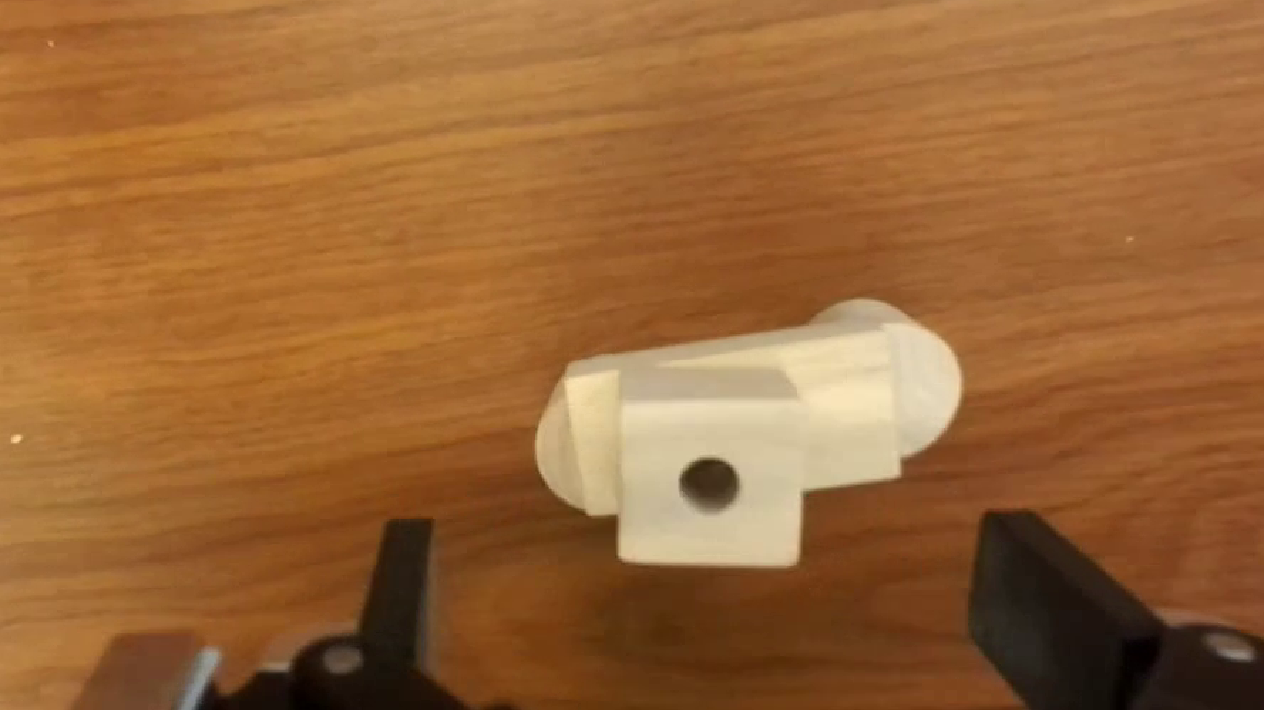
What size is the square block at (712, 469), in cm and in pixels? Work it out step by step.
Physical size ≈ 3.8 cm
Opposite edges: (711, 564), (714, 369)
Size in pixels = √((714 - 711)² + (564 - 369)²) = 195 px
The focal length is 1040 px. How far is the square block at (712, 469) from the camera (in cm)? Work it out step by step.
Depth = focal length × physical size / size in pixels = 1040 × 3.8 / 195 = 20.3 cm
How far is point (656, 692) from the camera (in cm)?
26.2
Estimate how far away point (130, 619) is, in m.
0.275
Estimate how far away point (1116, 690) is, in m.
0.122
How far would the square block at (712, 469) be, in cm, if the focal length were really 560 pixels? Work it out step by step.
Depth = focal length × physical size / size in pixels = 560 × 3.8 / 195 = 10.9 cm
